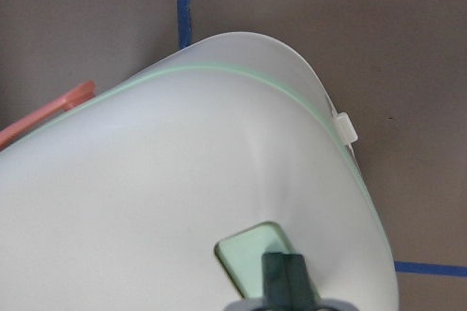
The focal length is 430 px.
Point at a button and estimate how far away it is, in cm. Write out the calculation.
Position in the image: (241, 255)
Endpoints: (229, 276), (287, 239)
Apparent size = sqrt((287 - 229)^2 + (276 - 239)^2) = 69 px
Real size ≈ 2.5 cm
Depth = focal length * real size / apparent size = 430 * 2.5 / 69 = 15.6 cm
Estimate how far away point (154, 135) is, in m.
0.147
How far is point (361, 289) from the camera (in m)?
0.165
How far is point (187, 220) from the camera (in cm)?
14.9
